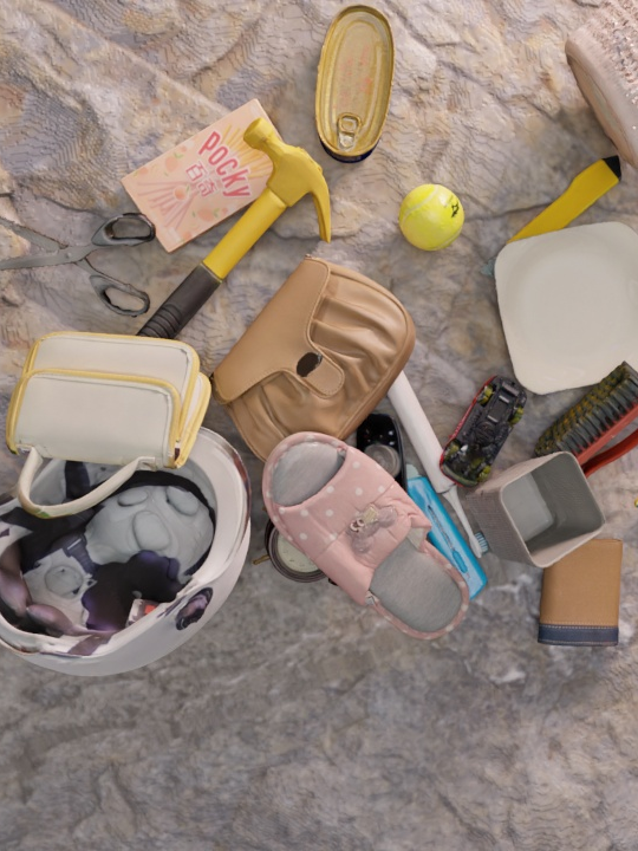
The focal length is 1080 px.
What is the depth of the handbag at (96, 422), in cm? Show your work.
Opposite edges: (5, 425), (202, 425)
Real size: about 17.7 cm
Size in the image = 202 - 5 = 197 px
Depth = focal length * real size / size in the image = 1080 * 17.7 / 197 = 97.0 cm
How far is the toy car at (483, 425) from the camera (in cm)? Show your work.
Opposite edges: (512, 378), (455, 483)
Real size: about 12.3 cm
Size in the image = sqrt((512 - 455)^2 + (483 - 378)^2) = 119 px
Depth = focal length * real size / size in the image = 1080 * 12.3 / 119 = 111.6 cm
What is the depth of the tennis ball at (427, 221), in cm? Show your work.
Opposite edges: (431, 183), (431, 251)
Real size: about 6.8 cm
Size in the image = 251 - 183 = 68 px
Depth = focal length * real size / size in the image = 1080 * 6.8 / 68 = 108.0 cm
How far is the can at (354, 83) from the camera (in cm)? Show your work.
Opposite edges: (363, 5), (341, 161)
Real size: about 15.7 cm
Size in the image = sqrt((363 - 341)^2 + (161 - 5)^2) = 158 px
Depth = focal length * real size / size in the image = 1080 * 15.7 / 158 = 107.3 cm
